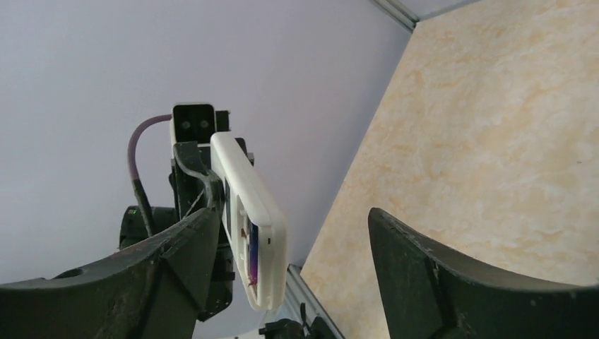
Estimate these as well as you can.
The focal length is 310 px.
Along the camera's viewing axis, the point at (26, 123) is 582 mm out.
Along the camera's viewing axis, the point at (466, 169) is 478 mm out.
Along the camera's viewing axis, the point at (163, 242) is 97 mm out.
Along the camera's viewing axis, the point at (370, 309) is 536 mm out.
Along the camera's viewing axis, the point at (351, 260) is 632 mm out.
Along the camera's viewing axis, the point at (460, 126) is 522 mm out.
